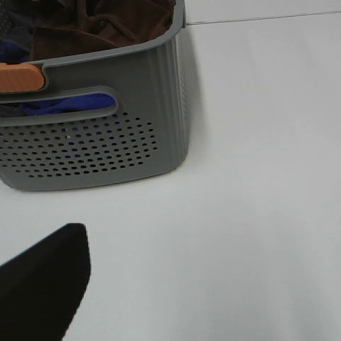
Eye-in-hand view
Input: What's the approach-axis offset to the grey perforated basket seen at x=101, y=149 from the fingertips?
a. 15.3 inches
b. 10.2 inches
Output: b.
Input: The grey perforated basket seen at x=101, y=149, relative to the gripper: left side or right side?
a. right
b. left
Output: b.
